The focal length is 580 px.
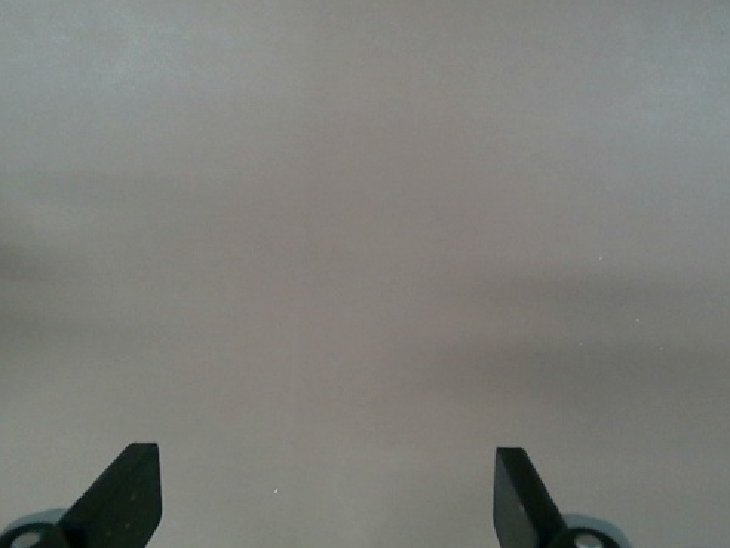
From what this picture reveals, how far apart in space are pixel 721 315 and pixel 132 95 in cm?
63.5

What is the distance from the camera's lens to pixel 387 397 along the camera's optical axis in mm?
616

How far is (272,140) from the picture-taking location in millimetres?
551

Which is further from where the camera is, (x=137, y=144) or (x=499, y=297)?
(x=499, y=297)

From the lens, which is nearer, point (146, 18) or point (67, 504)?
point (146, 18)

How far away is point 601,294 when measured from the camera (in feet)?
1.938

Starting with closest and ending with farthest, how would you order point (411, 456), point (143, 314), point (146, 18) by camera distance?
1. point (146, 18)
2. point (143, 314)
3. point (411, 456)

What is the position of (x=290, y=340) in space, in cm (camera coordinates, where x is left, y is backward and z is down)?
(7.8, -60.0, 6.9)

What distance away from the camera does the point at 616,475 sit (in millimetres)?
640

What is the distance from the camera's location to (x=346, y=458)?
2.078ft

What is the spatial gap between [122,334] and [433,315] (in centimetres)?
32.3

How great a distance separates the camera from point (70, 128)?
1.795 feet

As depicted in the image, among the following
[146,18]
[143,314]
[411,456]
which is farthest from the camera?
[411,456]

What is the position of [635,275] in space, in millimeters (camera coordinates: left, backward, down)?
(-278, -586, 1)

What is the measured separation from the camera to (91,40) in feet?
1.732

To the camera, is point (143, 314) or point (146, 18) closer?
point (146, 18)

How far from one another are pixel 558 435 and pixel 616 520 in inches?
5.08

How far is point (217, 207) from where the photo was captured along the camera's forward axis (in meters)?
0.566

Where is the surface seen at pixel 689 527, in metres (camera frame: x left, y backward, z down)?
(-0.369, -0.656, 0.289)

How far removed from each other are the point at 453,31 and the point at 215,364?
0.408 metres

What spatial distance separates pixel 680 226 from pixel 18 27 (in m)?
0.670

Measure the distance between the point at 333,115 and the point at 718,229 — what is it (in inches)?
15.98

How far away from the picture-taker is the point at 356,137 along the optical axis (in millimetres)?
550
